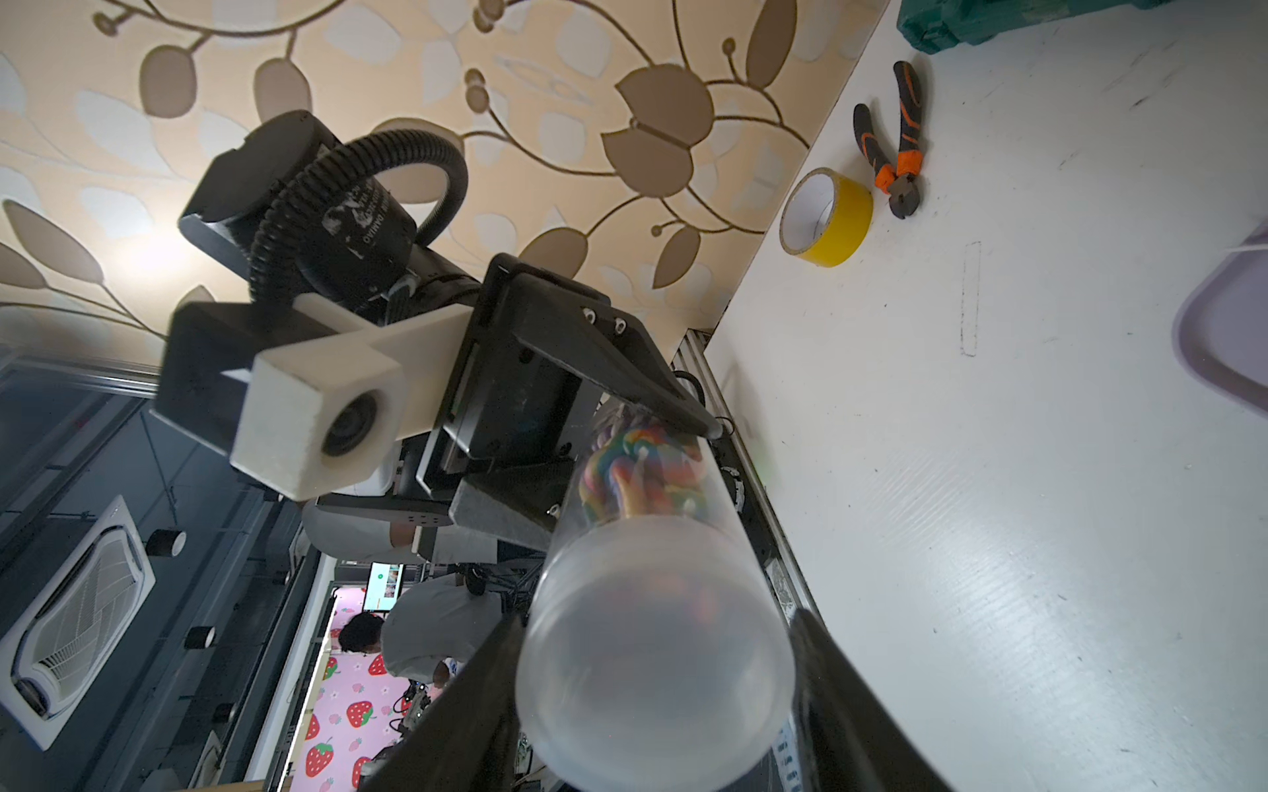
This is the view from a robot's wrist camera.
The image puts the yellow tape roll at a depth of 490 millimeters.
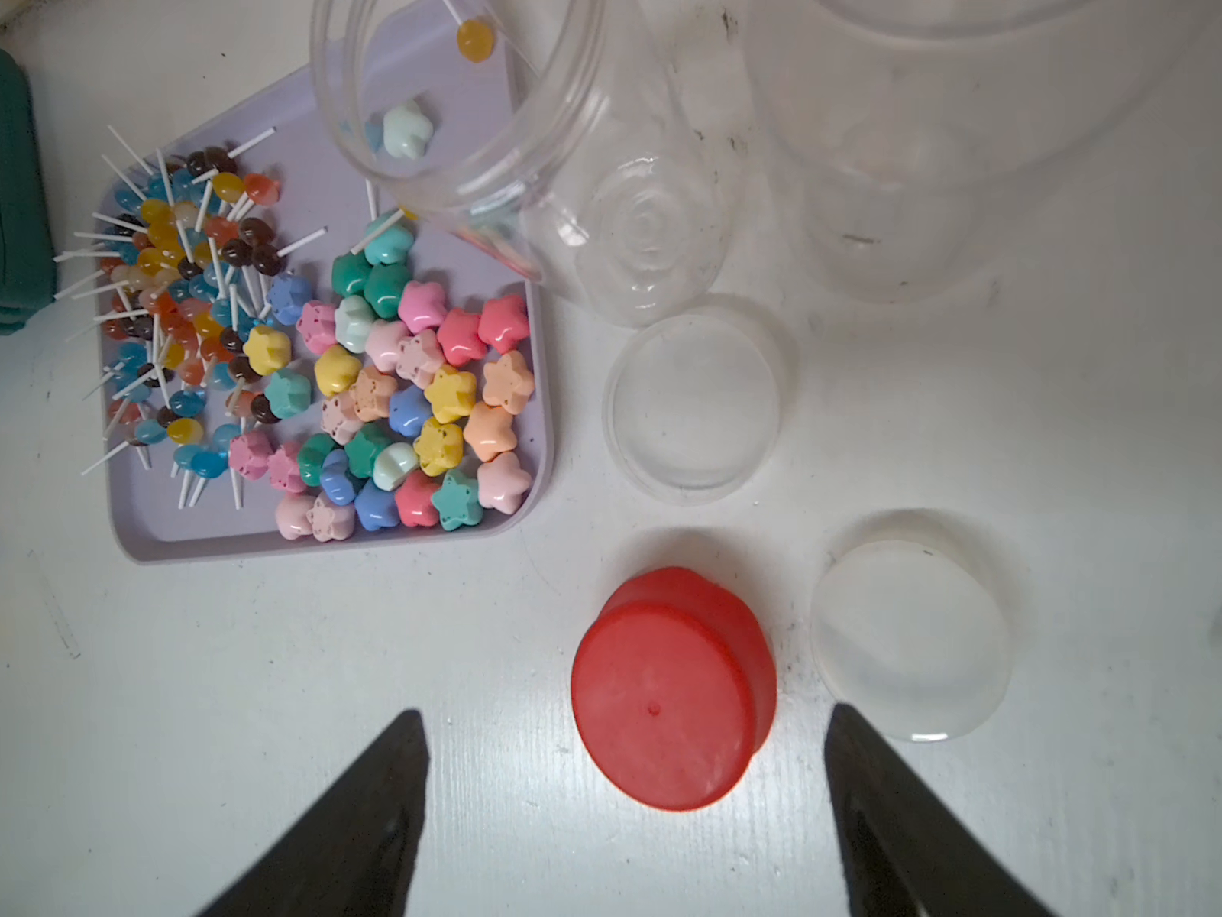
The image puts the tray at a depth of 311 millimeters.
